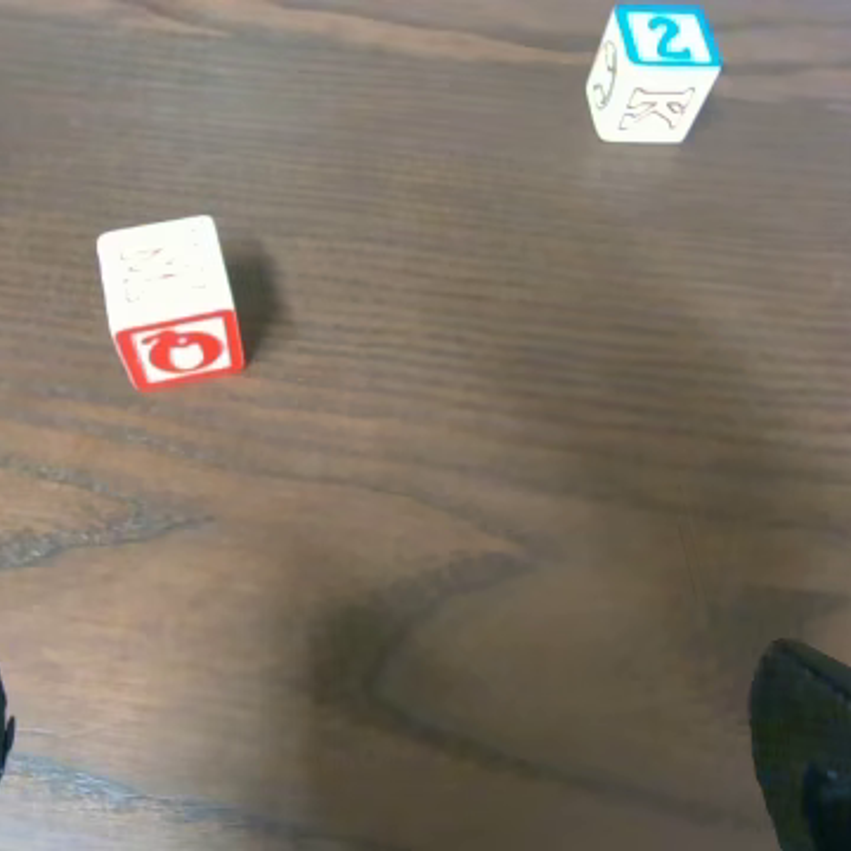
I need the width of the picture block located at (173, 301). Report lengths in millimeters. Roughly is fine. ~29 millimetres.
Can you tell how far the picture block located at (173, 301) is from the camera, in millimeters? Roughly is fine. ~184 millimetres.
